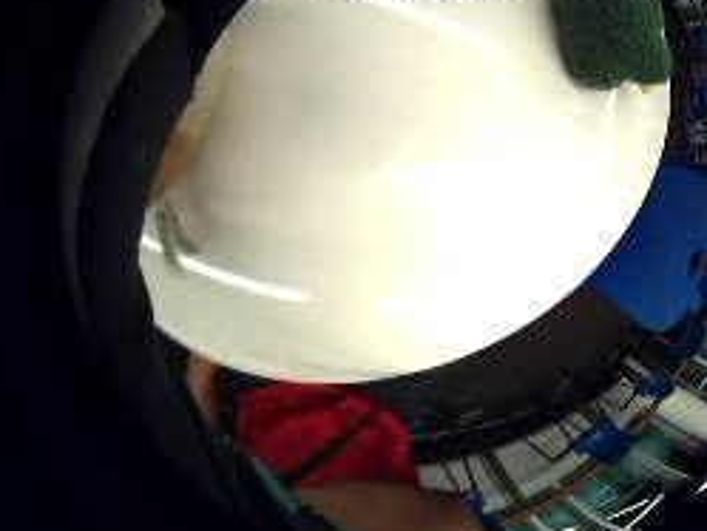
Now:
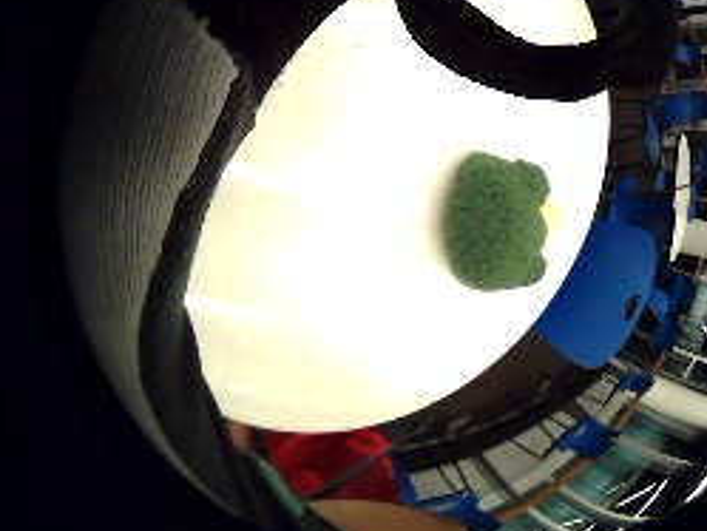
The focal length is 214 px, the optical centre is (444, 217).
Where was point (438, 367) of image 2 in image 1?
[538, 235]
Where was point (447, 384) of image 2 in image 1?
[539, 284]
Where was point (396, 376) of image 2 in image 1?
[477, 225]
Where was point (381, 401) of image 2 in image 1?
[438, 291]
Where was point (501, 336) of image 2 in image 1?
[607, 216]
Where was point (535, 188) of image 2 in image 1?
out of view
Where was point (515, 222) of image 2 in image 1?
out of view
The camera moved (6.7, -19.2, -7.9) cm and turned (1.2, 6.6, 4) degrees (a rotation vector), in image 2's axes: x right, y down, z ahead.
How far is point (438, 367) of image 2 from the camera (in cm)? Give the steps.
Match in image 1: (538, 235)
Lens distortion: too large to triangulate
Depth ≈ 25.4 cm
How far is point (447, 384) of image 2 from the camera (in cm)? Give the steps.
Match in image 1: (539, 284)
Lens distortion: too large to triangulate
Depth ≈ 27.0 cm
